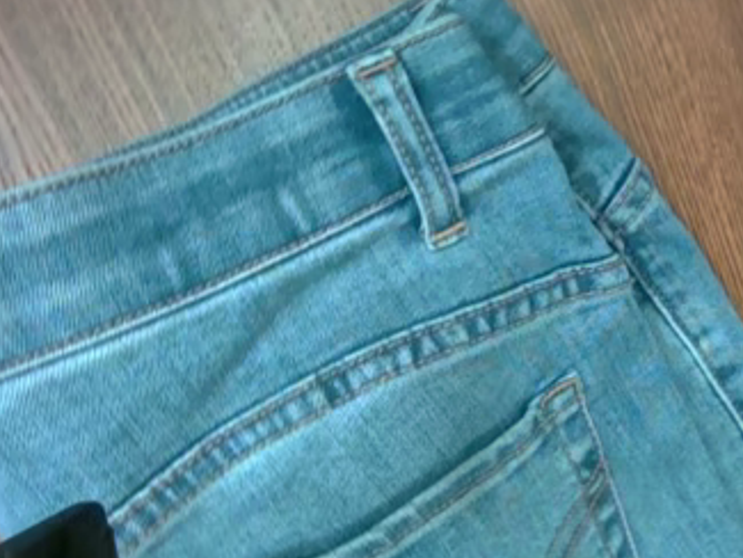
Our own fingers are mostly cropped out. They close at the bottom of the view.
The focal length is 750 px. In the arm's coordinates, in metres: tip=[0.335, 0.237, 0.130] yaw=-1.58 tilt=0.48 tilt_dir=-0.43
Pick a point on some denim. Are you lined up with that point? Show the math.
Denim: pixel (339, 332)
Going straight down, the gripper lands at: (387, 386)
Error right in the picture ≈ -0.014 m
Error up in the picture ≈ 0.015 m
Picture right, in the arm's axes = (cos(yaw), sin(yaw)) = (cos(-1.58), sin(-1.58)) = (-0.009, -1.000)
Picture up, in the arm's axes = (-sin(yaw), cos(yaw)) = (1.000, -0.009)
Move = error right × picture right + error up × picture up = -0.014 × (-0.009, -1.000) + 0.015 × (1.000, -0.009) = (0.015, 0.014) m
New position = tip + move = (0.335, 0.237) + (0.015, 0.014) = (0.350, 0.251) m
Length of the move = √(0.015² + 0.014²) = 0.021 m
Lined up (within 0.02 m)? 0.021 ≥ 0.02, so no
